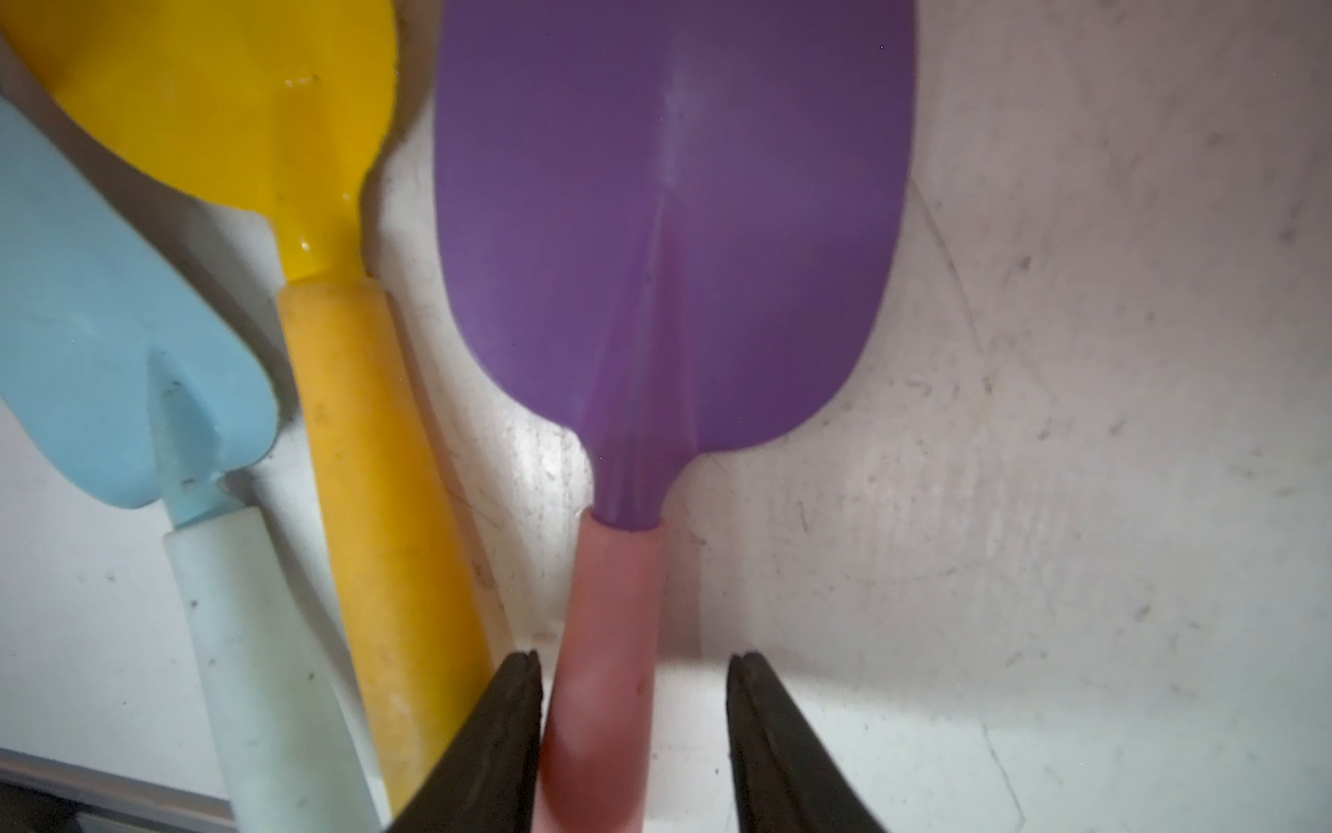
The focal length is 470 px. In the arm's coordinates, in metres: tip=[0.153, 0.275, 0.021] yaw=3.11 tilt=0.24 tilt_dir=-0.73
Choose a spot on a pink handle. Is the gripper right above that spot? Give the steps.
Pink handle: at (606, 649)
Going straight down, the gripper lands at: (648, 682)
Error right in the image ≈ -0.006 m
Error up in the image ≈ 0.016 m
Image right, in the arm's axes = (cos(yaw), sin(yaw)) = (cos(3.11), sin(3.11)) = (-1.000, 0.032)
Image up, in the arm's axes = (-sin(yaw), cos(yaw)) = (-0.032, -1.000)
Move = error right * image right + error up * image up = -0.006 * (-1.000, 0.032) + 0.016 * (-0.032, -1.000) = (0.005, -0.016) m
Target = tip + move = (0.153, 0.275) + (0.005, -0.016) = (0.158, 0.259) m
Distance to move = sqrt(0.005^2 + (-0.016)^2) = 0.017 m
Lined up (within 0.02 m)? 0.017 < 0.02, so yes
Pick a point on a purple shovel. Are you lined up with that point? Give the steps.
Purple shovel: at (670, 216)
Going straight down, the gripper lands at: (648, 682)
Error right in the image ≈ 0.002 m
Error up in the image ≈ 0.083 m
Image right, in the arm's axes = (cos(yaw), sin(yaw)) = (cos(3.11), sin(3.11)) = (-1.000, 0.032)
Image up, in the arm's axes = (-sin(yaw), cos(yaw)) = (-0.032, -1.000)
Move = error right * image right + error up * image up = 0.002 * (-1.000, 0.032) + 0.083 * (-0.032, -1.000) = (-0.005, -0.083) m
Target = tip + move = (0.153, 0.275) + (-0.005, -0.083) = (0.148, 0.192) m
Distance to move = sqrt((-0.005)^2 + (-0.083)^2) = 0.083 m
Lined up (within 0.02 m)? 0.083 >= 0.02, so no
